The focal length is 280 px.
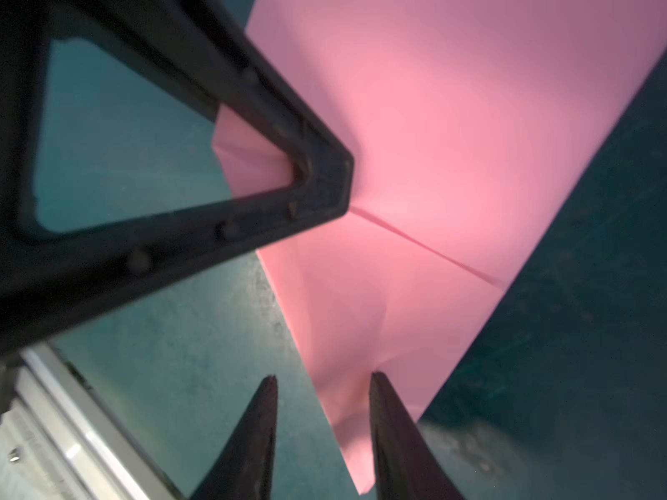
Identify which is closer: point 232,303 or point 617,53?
point 617,53

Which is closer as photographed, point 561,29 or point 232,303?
point 561,29

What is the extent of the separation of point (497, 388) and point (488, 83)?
0.093 m

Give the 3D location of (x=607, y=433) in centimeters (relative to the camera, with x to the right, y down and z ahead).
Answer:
(8.4, 5.3, 9.6)

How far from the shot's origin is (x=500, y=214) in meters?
0.094

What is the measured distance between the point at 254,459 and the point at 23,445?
0.281 metres

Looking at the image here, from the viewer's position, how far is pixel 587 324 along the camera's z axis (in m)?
0.094

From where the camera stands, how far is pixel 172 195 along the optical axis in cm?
14.1

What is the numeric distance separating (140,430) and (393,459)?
0.173m

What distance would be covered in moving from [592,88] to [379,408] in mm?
104

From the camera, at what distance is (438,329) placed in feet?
0.352

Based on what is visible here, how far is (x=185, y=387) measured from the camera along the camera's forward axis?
0.153m

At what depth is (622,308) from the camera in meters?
0.091

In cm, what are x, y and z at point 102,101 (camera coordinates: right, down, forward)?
(-13.7, -8.2, 15.2)

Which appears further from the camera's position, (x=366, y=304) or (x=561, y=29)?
(x=366, y=304)

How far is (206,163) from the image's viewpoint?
0.132 m

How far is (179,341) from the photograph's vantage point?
151 mm
